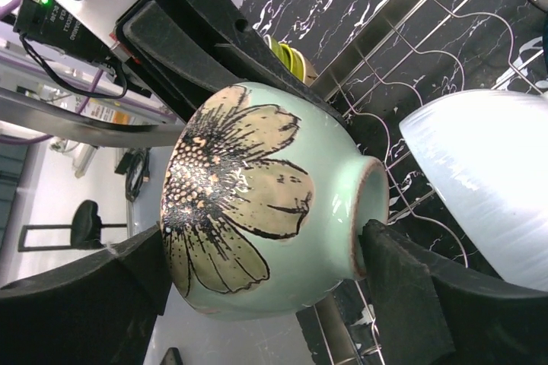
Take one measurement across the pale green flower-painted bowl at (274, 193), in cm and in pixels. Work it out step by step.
Actual span ~ 9.6 cm
Edge pixels: (226, 319), (311, 104)
Span in the image = sqrt((311 - 226)**2 + (319 - 104)**2) = 231 px
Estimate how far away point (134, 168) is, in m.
0.941
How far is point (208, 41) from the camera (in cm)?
18.7
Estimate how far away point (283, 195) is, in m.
0.118
